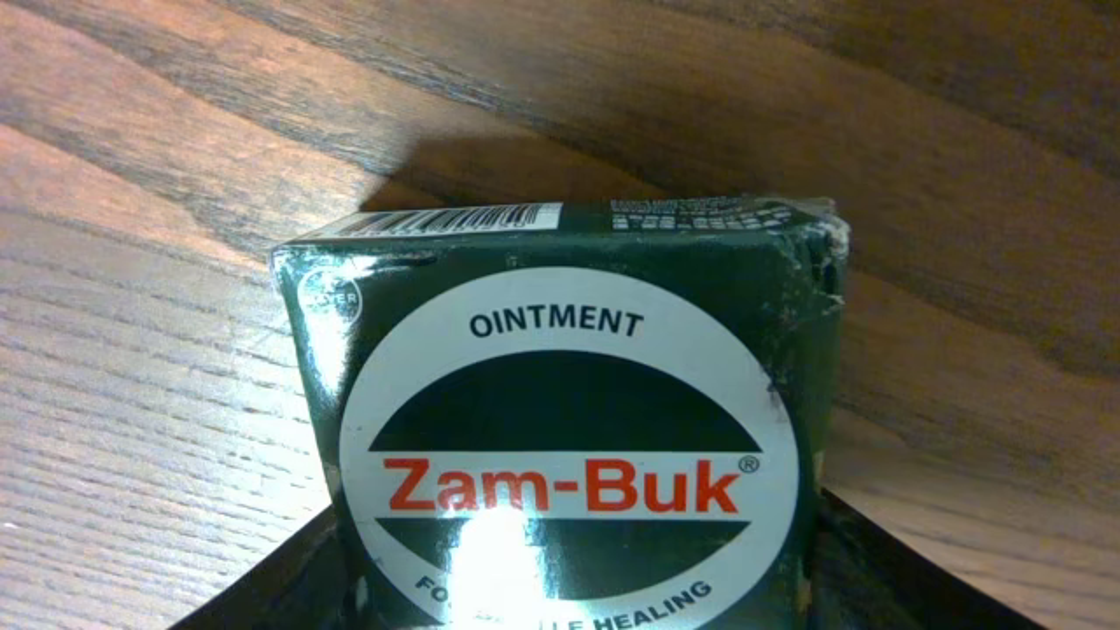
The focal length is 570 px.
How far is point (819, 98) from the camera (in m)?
0.074
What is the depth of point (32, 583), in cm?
11.5
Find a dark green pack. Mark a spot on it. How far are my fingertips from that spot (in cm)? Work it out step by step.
Where the fingertips would meet: at (553, 521), depth: about 9.5 cm
Dark green pack: at (566, 352), depth: about 6.4 cm
Forward = object depth - fingertip depth = 6.4 - 9.5 = -3.1 cm
Right of the fingertips: about 0.1 cm
Down from the fingertips: about -3.0 cm
Distance = sqrt(forward^2 + right^2 + down^2) = sqrt((-3.1)^2 + 0.1^2 + (-3.0)^2) = 4.3 cm
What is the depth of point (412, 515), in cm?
7.2
